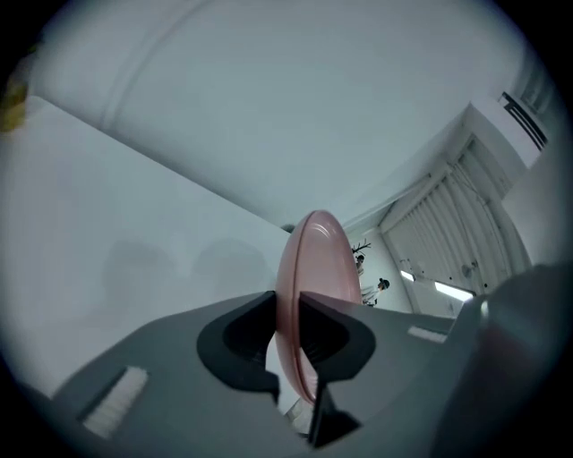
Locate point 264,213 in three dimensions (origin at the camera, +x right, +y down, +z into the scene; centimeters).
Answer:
(-10.0, -7.4, 73.2)

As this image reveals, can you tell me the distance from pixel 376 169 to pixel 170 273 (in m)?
1.019

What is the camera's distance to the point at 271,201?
0.660 metres

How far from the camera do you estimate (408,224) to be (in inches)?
101.05

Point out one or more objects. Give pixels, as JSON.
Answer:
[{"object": "pink plate", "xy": [313, 267]}]

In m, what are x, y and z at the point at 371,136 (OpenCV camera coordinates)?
(0.375, -0.386, 0.453)

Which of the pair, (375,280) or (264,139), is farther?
(375,280)

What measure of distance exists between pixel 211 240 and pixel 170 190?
5.83 inches

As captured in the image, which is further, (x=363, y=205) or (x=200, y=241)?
(x=363, y=205)

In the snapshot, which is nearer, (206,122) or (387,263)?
(206,122)

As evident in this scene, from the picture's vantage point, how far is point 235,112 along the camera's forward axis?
0.263m

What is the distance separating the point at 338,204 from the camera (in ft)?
3.227

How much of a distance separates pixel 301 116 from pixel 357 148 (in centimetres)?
33.1

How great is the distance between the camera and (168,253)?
187mm

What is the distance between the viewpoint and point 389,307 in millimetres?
3859

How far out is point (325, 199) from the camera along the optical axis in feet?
2.724

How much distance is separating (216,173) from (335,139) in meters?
0.440

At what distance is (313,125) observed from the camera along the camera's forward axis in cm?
36.3
